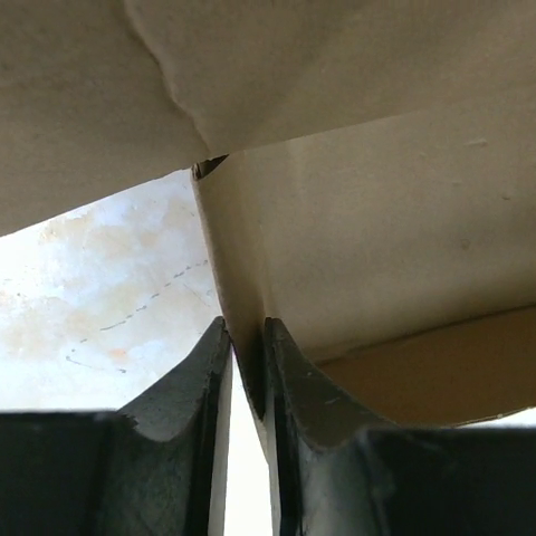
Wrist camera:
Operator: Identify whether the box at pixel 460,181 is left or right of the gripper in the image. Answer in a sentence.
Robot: Relative to my fingers, the box at pixel 460,181 is on my right.
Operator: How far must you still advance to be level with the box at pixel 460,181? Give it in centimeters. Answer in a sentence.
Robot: Ignoring sideways offset, the box at pixel 460,181 is ahead of the fingertips along the gripper's pointing direction by 4.7 cm.
